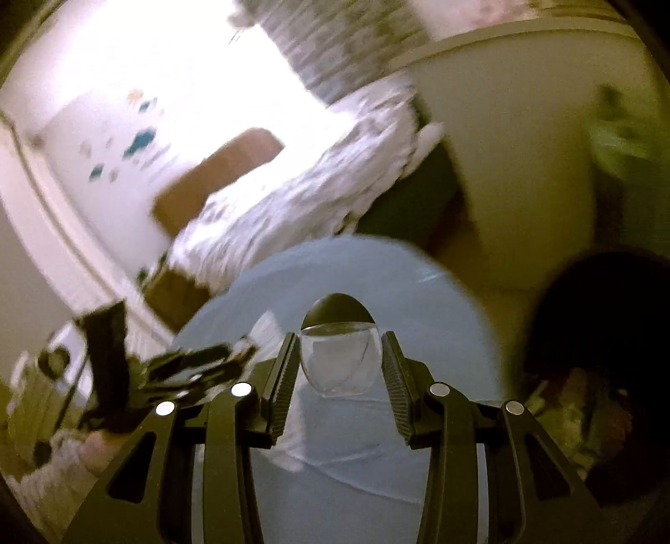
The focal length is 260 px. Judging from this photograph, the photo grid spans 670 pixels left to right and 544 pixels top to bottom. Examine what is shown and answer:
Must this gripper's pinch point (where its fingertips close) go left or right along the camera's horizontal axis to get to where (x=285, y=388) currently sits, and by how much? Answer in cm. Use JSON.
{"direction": "left", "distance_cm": 2.0}

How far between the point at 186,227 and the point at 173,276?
0.549 metres

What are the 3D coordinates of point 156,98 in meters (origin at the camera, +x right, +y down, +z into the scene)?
(-1.857, -1.873, 1.688)

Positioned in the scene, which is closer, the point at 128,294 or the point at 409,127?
the point at 409,127

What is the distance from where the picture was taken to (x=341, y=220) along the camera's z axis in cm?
72.7

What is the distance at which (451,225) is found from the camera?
43.18 inches

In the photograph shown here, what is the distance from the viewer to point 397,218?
0.821m

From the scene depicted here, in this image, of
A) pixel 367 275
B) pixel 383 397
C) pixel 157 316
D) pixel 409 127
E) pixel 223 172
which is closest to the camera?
pixel 383 397

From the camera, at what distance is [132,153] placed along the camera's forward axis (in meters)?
1.703

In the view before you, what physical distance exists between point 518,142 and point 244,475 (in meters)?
0.618

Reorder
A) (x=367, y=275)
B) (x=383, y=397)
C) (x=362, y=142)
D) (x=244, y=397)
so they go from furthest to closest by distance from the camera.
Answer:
(x=362, y=142), (x=367, y=275), (x=383, y=397), (x=244, y=397)

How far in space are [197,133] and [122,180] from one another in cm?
91.6

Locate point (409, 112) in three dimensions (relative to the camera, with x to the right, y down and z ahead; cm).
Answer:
(35.1, -80.5, 102.6)

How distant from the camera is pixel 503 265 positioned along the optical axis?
0.681 m

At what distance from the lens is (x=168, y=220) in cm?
200.2

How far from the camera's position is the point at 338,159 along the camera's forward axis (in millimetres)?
1368

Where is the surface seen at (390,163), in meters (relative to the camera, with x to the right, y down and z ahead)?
(0.190, -0.409, 0.836)

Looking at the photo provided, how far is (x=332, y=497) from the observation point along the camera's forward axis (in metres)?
0.138

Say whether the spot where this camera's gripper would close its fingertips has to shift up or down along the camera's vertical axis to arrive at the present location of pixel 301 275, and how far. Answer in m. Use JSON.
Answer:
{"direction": "up", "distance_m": 0.043}

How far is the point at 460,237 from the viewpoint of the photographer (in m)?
1.026

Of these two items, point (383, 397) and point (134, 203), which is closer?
point (383, 397)

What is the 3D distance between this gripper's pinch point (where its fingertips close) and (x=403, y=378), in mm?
49

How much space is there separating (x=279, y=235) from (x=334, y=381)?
62.3cm

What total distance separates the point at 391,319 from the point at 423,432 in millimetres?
172

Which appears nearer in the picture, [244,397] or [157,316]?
[244,397]

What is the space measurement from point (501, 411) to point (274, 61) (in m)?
2.678

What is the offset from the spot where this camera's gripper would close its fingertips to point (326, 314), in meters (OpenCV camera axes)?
(-0.006, -0.019, 0.002)
